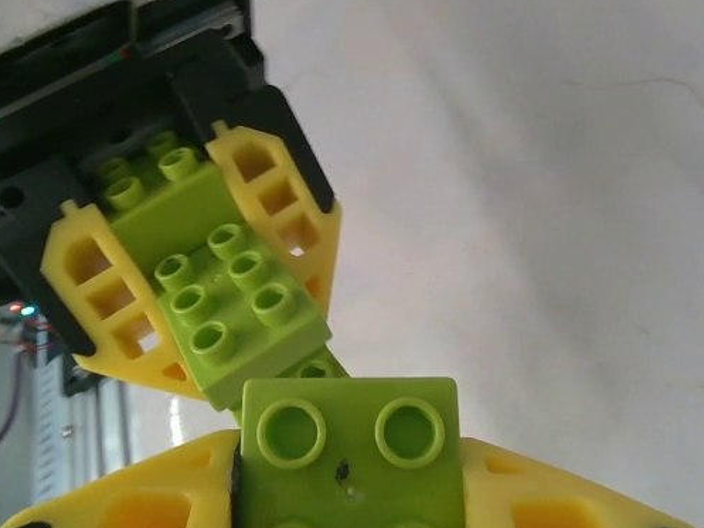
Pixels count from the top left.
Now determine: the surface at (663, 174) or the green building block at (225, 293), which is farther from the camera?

the surface at (663, 174)

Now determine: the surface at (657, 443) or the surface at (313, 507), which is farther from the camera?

the surface at (657, 443)

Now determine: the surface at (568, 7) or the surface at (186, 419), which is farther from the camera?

the surface at (186, 419)

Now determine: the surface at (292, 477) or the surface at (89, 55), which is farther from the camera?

the surface at (89, 55)

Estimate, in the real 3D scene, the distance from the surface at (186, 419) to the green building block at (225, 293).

approximately 0.282 m

